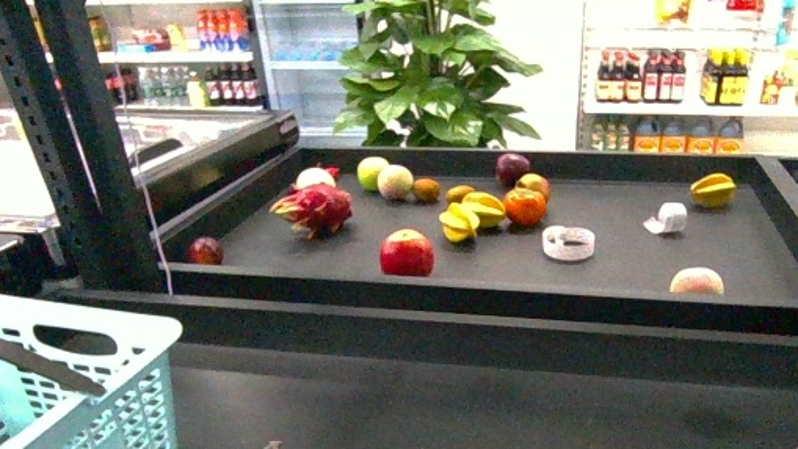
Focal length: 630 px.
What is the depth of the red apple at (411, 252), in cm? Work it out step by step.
True span ≈ 9.1 cm
Endpoints: (380, 252), (433, 252)
Span in pixels = 433 − 380 = 53 px
Depth = focal length × true span / span in pixels = 630 × 9.1 / 53 = 108.2 cm
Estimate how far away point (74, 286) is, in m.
0.954
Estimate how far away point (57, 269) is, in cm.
97.9
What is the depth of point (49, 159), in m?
0.852
